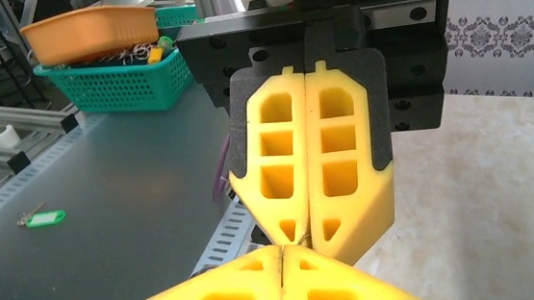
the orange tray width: 91 mm.
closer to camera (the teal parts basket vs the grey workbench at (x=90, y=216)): The grey workbench.
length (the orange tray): 225 mm.
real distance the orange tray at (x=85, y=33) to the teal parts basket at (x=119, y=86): 103 mm.
